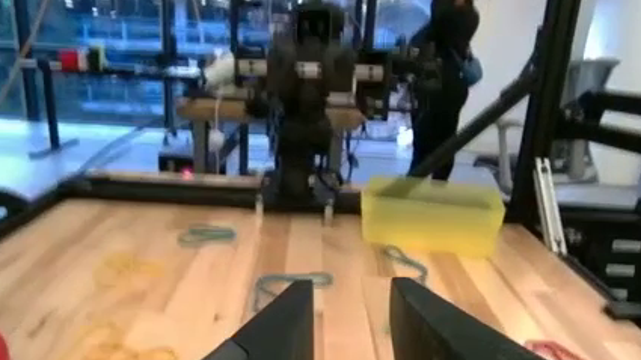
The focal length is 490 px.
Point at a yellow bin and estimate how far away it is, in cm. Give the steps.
Pixel: (445, 219)
Opposite edges: (362, 209), (502, 224)
Apparent size = sqrt((502 - 362)^2 + (224 - 209)^2) = 141 px
Actual size: about 18.0 cm
Distance = focal length * actual size / apparent size = 490 * 18.0 / 141 = 62.6 cm
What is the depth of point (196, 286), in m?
0.525
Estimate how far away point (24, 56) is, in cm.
428.2
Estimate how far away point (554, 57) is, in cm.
69.4
